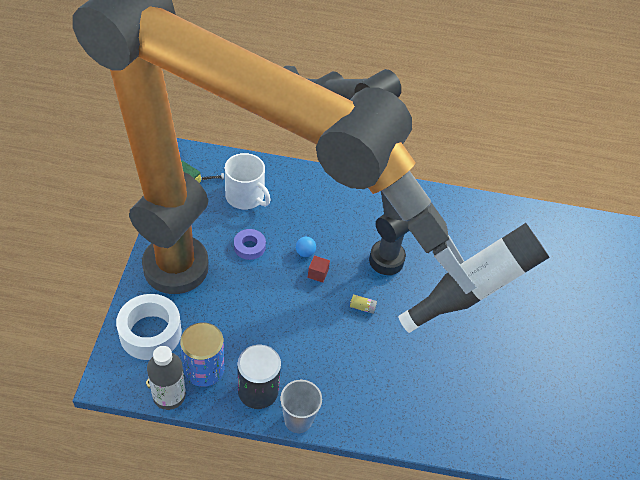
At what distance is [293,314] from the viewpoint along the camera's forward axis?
1.474m

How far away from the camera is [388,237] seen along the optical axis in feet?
4.791

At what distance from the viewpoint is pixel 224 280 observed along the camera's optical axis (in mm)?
1510

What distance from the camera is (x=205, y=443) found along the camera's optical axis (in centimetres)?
221.3

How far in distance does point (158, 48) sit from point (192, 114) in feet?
6.771

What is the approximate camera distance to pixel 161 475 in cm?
214.4

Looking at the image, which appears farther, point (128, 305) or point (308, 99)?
point (128, 305)

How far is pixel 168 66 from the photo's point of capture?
1.052m

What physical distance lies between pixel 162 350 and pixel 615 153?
247.8 centimetres

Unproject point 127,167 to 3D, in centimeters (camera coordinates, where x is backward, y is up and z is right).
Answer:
(-285.6, 27.7, -73.5)

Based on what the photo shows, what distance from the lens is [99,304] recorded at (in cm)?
247.5

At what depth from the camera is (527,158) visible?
3.069m

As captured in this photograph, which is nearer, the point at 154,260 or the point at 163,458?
the point at 154,260

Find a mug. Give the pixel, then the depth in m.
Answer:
(247, 190), 1.581 m

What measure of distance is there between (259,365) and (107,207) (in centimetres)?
163.5

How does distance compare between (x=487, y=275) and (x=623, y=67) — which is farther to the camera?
(x=623, y=67)

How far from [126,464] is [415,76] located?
6.754ft

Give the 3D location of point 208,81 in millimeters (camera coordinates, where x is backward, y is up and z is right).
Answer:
(-1041, 221, -155)
